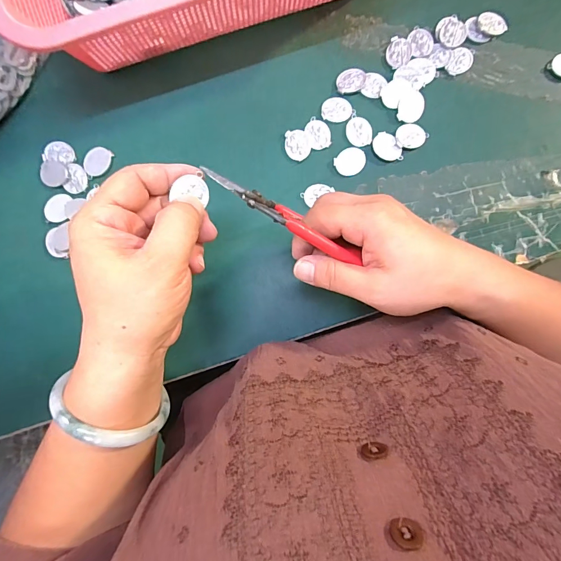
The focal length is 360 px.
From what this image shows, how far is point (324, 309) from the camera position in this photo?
290mm

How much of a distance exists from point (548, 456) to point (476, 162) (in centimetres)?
23.7

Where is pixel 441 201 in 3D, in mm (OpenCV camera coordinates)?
(134, -66, 295)

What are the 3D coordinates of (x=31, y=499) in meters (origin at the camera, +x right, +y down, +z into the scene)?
(-0.148, 0.131, 0.217)

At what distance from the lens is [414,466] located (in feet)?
0.525

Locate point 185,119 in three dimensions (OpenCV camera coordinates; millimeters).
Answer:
(-81, -138, 313)

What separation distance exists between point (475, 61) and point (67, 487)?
43.1cm

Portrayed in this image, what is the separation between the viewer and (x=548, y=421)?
151mm

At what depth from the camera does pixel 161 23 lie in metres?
0.289

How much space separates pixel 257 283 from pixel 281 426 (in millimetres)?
136

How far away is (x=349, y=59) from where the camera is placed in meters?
0.307

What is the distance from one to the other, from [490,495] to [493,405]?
39 millimetres

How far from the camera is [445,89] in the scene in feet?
0.981

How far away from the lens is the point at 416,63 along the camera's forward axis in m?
0.300

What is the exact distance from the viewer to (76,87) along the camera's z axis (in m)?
0.319

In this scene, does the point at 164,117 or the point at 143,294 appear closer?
the point at 143,294

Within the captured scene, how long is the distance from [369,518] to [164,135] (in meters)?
0.309

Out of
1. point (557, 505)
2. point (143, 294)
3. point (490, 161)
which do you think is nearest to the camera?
point (557, 505)

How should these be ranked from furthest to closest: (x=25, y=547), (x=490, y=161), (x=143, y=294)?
(x=490, y=161), (x=25, y=547), (x=143, y=294)

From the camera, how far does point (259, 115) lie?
308mm

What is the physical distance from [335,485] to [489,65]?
346 mm

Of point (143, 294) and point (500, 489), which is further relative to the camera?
point (143, 294)

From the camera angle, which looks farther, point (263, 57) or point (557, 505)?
point (263, 57)
